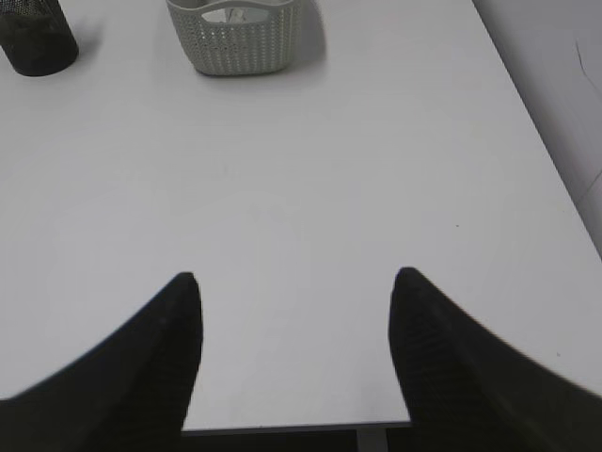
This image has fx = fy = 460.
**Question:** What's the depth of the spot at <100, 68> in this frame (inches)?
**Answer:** 21 inches

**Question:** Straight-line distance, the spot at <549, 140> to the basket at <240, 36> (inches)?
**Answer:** 14 inches

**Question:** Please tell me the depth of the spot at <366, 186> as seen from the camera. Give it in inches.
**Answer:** 17 inches

